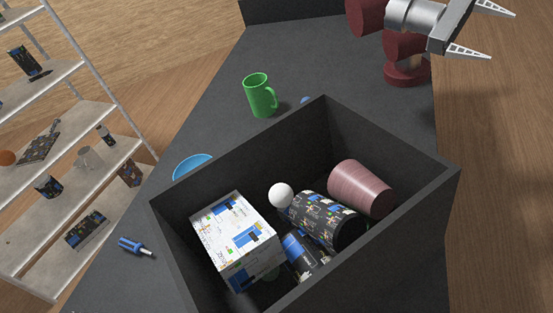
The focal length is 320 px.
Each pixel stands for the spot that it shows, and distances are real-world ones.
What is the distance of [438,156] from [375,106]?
471 millimetres

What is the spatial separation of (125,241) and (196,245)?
0.21 m

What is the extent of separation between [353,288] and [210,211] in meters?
0.28

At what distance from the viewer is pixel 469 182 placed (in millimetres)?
1358

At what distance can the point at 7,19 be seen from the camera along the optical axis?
1.23 meters

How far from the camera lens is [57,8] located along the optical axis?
91.12 inches

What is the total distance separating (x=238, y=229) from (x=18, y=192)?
117.8 cm

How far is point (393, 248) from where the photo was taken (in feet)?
1.51

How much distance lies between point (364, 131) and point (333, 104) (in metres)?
0.09

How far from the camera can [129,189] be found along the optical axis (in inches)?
72.11

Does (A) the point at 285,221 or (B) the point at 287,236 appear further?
(A) the point at 285,221

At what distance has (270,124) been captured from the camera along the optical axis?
23.98 inches

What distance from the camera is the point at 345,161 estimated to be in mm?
600

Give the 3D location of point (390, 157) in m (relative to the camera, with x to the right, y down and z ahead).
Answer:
(0.198, 0.001, 0.558)

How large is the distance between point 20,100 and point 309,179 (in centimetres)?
121.2

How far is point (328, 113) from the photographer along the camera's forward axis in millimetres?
667

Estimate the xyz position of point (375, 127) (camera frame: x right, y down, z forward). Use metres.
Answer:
(0.168, -0.049, 0.549)

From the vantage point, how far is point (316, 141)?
2.288ft

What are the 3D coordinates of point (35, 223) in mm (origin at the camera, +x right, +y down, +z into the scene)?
(-1077, 303, 1460)
